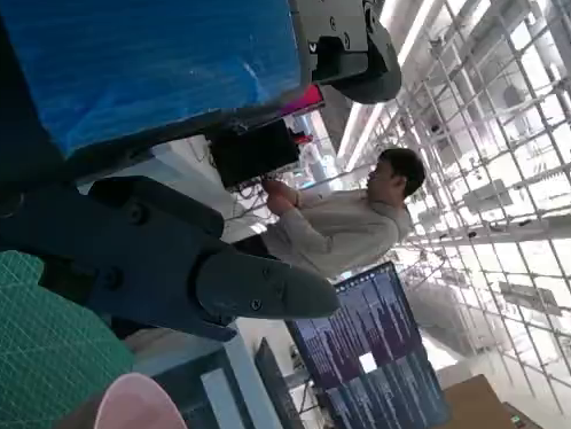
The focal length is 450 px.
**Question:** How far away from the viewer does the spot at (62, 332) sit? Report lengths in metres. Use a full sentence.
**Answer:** The camera is separated from the spot at (62, 332) by 0.475 metres.

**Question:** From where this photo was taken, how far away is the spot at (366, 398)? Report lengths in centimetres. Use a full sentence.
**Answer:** The spot at (366, 398) is at a depth of 121.3 centimetres.

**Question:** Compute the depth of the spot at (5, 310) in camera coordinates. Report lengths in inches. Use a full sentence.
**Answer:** The distance between the lens and the spot at (5, 310) is 15.9 inches.

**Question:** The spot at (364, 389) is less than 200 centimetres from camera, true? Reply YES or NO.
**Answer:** YES.

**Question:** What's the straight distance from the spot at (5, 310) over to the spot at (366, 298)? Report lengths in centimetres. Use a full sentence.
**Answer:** The actual distance between the spot at (5, 310) and the spot at (366, 298) is close to 94.1 centimetres.

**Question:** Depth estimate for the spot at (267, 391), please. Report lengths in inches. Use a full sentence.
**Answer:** From the lens, the spot at (267, 391) is about 43.6 inches away.

